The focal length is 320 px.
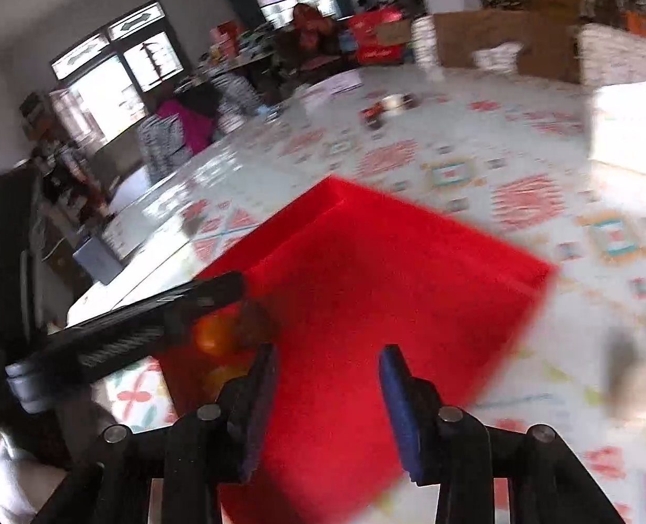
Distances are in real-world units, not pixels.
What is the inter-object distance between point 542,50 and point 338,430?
3.003 feet

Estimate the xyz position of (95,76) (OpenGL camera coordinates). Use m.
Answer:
(-3.408, 2.811, -3.299)

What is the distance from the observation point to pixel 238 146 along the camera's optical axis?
61.7 cm

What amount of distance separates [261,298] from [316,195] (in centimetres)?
11.8

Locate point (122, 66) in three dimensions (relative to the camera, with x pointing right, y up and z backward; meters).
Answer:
(-3.029, 2.976, -3.469)

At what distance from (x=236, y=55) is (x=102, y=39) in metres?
2.40

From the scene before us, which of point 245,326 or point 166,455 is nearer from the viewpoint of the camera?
point 166,455

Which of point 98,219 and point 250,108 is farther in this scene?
point 98,219

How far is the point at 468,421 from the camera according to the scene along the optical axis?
0.229 ft

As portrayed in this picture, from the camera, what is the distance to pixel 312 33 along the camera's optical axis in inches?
112.38

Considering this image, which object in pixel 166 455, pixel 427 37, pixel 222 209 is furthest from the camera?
pixel 427 37

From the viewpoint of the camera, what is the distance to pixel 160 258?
0.38 metres

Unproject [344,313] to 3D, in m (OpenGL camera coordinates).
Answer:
(0.016, -0.038, -0.232)

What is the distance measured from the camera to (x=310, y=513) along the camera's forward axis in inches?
5.41

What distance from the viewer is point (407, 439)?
71 millimetres

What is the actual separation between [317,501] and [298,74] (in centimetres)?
348.8

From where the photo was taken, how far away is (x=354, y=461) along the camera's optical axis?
0.15m

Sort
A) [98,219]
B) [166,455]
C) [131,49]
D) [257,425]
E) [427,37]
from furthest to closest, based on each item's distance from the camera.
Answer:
[131,49], [98,219], [427,37], [257,425], [166,455]

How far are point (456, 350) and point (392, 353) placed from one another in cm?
9.8

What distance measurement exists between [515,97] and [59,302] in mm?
2549

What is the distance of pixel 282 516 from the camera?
5.45 inches

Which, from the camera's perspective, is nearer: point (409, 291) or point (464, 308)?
point (464, 308)

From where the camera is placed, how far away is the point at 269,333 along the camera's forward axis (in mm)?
230
